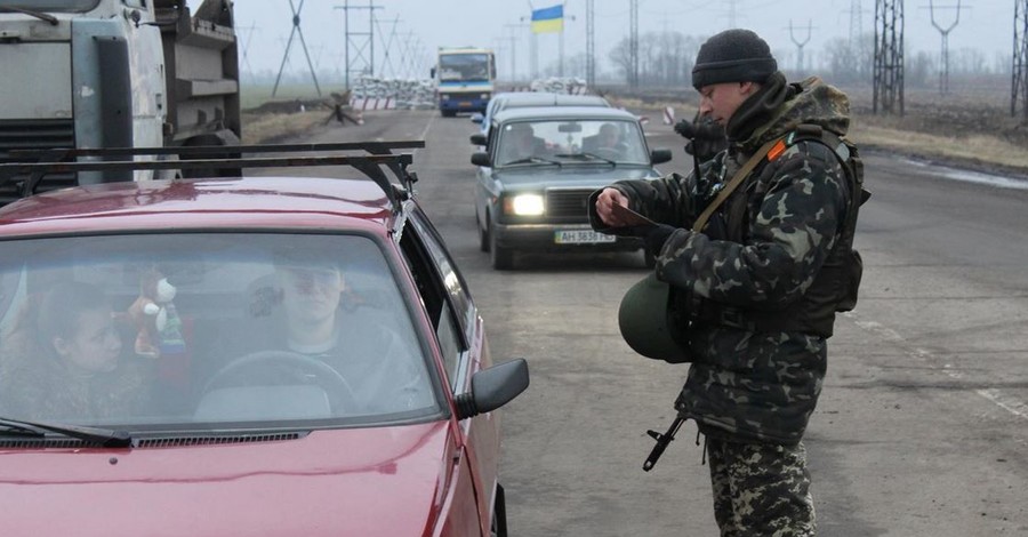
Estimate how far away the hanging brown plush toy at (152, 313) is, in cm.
416.4
